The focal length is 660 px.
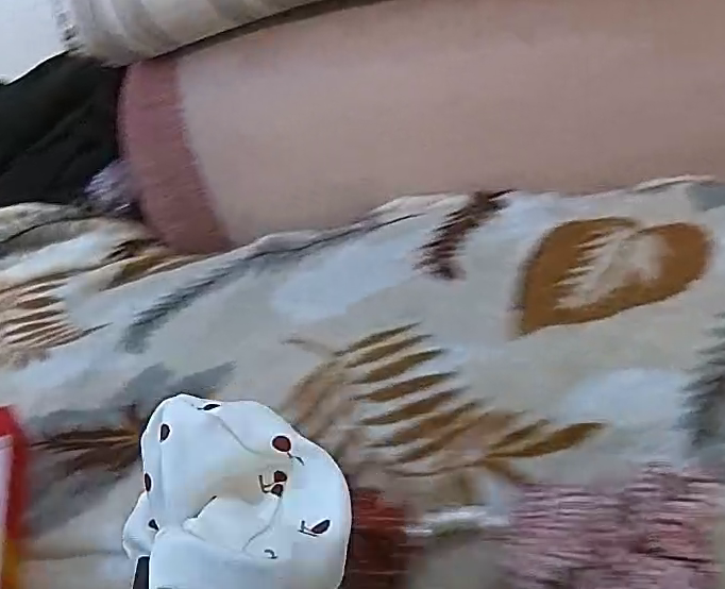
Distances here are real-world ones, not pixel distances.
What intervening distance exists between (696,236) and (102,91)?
2.022ft

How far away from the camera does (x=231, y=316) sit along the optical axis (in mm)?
449

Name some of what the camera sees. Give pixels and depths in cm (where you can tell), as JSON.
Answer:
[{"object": "blanket", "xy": [686, 335], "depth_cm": 32.4}, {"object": "pink bolster", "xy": [526, 90], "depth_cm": 50.4}, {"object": "white scrunchie", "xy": [239, 516]}]

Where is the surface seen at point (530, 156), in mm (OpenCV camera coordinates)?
(142, -115, 522)

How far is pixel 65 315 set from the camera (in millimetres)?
528

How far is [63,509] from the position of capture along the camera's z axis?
316 millimetres

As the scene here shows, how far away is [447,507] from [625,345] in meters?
0.14

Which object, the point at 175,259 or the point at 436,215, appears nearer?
the point at 436,215

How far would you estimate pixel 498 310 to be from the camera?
37.6 centimetres

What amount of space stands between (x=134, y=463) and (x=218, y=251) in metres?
0.29

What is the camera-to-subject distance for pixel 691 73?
468 mm

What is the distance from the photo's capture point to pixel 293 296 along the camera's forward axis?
1.489 ft

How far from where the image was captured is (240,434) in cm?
11.8

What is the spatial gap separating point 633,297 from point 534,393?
101mm

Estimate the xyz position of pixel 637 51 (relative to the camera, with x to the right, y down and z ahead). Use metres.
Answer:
(0.231, -0.200, 0.473)

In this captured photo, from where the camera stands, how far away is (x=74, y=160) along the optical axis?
67.9 centimetres

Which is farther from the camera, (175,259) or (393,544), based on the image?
(175,259)
